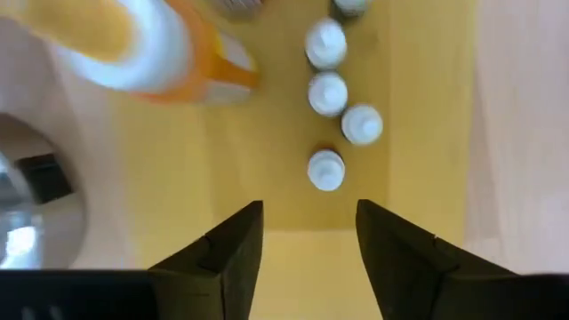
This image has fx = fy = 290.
If the gripper moves 6.8 centimetres in the direction it points, is it still short of the small white-capped food coloring bottle at (326,169), or not? -> nope
lateral delta fingertips to the larger orange-and-white bottle at (151,49) -> left by 4.3 centimetres
Relative to the hand, does the small white-capped food coloring bottle at (326,169) fall on the left or right? -> right
